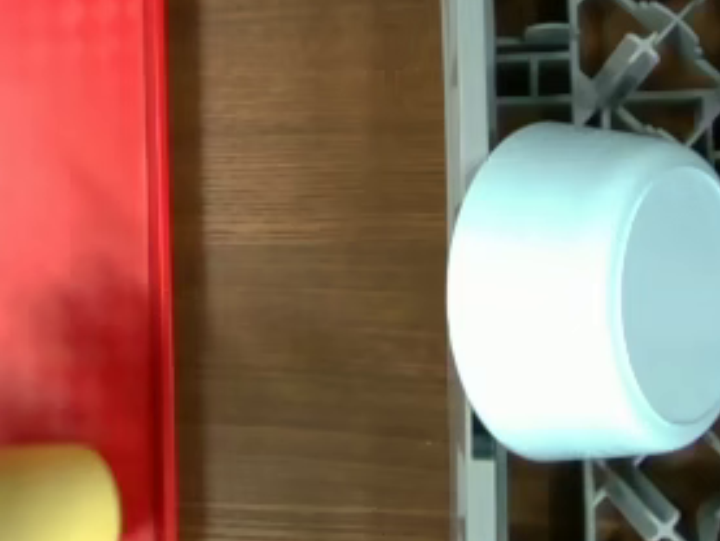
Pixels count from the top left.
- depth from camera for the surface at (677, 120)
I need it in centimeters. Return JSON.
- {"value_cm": 35.8}
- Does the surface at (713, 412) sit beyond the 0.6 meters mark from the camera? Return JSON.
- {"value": false}
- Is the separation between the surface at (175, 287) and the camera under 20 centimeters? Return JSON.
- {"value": false}
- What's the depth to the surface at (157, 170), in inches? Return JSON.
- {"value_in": 15.1}
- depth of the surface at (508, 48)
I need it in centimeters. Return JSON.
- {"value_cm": 36.2}
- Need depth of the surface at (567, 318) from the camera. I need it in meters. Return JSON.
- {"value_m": 0.245}
